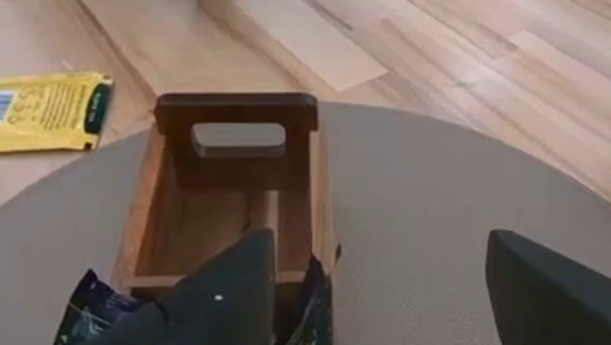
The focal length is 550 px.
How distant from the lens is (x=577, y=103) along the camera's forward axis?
0.342 m

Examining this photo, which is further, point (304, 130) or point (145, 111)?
point (145, 111)

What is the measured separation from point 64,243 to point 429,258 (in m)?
0.172

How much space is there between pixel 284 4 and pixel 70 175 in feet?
0.679

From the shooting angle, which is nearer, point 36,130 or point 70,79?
point 36,130

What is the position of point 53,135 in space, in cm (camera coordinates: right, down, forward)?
(-13.8, -2.0, 31.1)

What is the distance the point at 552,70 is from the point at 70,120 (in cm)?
30.5

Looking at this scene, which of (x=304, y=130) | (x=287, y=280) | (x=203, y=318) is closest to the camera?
(x=203, y=318)

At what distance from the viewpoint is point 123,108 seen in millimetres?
334

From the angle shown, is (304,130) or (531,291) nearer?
(531,291)

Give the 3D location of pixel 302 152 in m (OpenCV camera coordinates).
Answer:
(-0.001, -0.009, 0.254)

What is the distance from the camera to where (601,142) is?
1.040 feet

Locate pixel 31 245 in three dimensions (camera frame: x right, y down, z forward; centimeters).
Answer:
(-12.7, 3.4, 26.6)

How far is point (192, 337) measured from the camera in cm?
6.5

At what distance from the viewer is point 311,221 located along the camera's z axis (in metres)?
0.213

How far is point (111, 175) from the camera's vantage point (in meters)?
0.295

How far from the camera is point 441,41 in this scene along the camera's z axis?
1.267 feet

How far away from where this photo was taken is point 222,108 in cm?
23.6

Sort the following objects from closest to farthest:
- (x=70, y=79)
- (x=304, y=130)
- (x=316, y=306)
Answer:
(x=316, y=306) < (x=304, y=130) < (x=70, y=79)

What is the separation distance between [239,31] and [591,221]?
0.256m

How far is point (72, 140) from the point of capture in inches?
12.18

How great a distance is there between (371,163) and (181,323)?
242 millimetres
